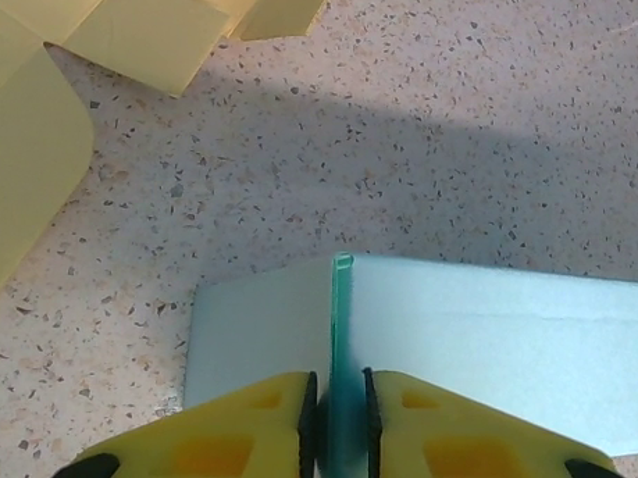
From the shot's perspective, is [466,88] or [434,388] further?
[466,88]

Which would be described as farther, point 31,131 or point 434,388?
point 31,131

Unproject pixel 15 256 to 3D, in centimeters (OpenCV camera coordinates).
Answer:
(-8.4, 0.5, 15.2)

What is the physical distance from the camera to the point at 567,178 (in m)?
0.27

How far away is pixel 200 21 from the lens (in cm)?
17.6

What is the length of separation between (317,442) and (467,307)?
0.04 meters

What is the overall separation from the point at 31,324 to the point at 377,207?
129mm

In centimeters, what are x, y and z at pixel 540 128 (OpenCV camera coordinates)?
(11.3, -5.7, 27.0)

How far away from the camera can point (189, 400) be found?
0.561 ft

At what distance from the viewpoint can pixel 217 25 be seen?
176mm

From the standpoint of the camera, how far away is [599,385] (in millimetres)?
124

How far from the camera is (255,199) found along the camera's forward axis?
198 mm

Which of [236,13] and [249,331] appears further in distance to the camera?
[236,13]

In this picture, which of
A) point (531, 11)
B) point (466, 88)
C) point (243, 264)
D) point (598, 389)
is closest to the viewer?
point (598, 389)

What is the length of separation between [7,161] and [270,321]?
10.1cm

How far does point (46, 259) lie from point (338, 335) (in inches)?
4.43

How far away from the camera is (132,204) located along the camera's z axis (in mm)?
179

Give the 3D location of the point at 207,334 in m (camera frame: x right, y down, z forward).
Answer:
(-0.033, 0.028, 0.164)

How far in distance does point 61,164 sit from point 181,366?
0.240 ft

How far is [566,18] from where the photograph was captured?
11.55 inches

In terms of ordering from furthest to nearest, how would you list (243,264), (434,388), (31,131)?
(243,264), (31,131), (434,388)

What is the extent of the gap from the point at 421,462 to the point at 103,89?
162 mm

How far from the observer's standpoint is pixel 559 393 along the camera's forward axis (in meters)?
0.12
